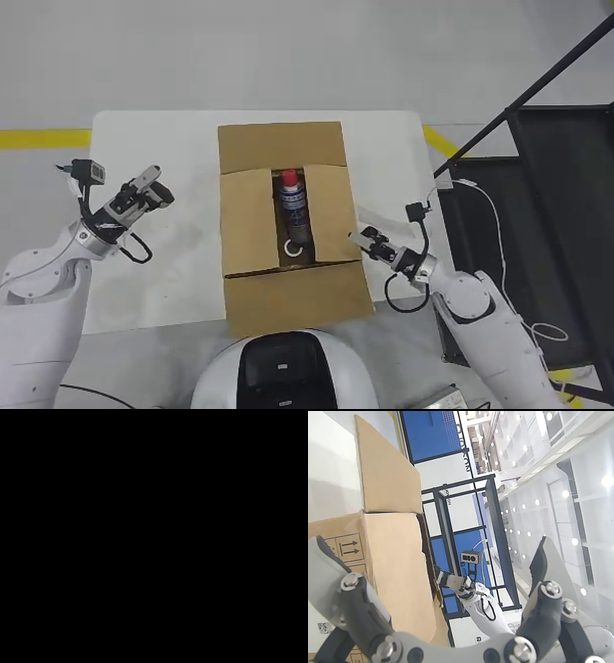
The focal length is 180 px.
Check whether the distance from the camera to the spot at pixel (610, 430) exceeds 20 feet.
No
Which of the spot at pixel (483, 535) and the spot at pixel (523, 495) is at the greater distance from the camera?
The spot at pixel (523, 495)
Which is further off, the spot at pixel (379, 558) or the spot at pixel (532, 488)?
The spot at pixel (532, 488)
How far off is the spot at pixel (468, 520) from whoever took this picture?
10.7 feet
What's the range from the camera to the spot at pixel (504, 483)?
18.8 feet
